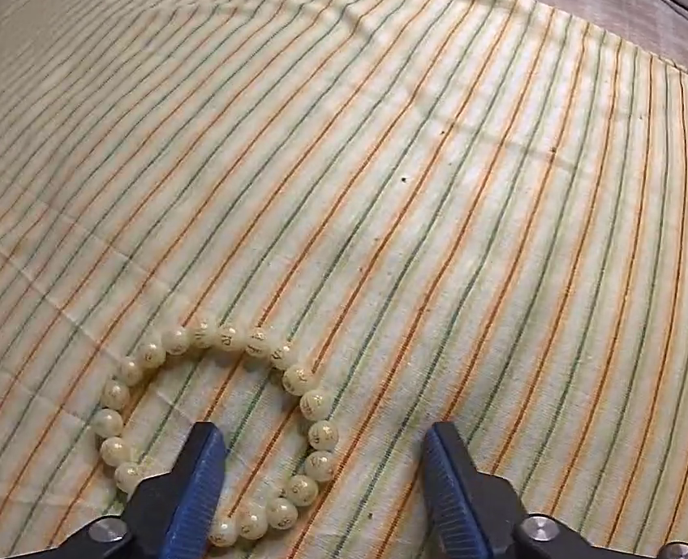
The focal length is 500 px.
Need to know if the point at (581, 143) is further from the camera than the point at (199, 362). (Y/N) Y
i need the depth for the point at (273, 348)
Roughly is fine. About 13 cm from the camera.
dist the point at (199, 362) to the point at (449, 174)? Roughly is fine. I get 10 cm.
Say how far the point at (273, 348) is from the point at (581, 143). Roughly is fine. I get 13 cm.
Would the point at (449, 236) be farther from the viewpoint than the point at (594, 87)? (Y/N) N
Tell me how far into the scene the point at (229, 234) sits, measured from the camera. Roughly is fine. I'd say 14 cm.
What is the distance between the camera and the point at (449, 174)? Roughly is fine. The camera is 16 cm from the point at (449, 174).
